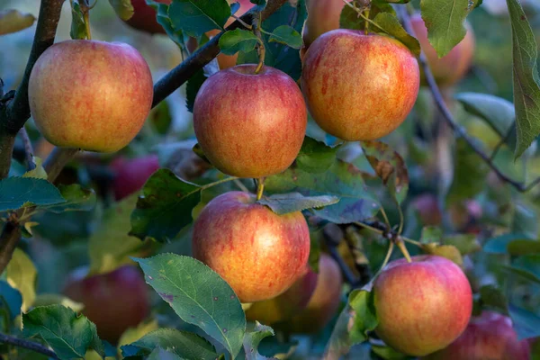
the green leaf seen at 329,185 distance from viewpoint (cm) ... 76
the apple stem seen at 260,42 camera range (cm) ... 61
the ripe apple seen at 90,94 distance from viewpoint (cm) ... 59
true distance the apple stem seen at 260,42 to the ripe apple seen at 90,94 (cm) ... 10
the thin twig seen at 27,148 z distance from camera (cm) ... 70
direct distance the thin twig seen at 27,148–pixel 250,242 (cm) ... 17
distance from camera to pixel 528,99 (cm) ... 62
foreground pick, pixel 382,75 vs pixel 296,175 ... pixel 382,75
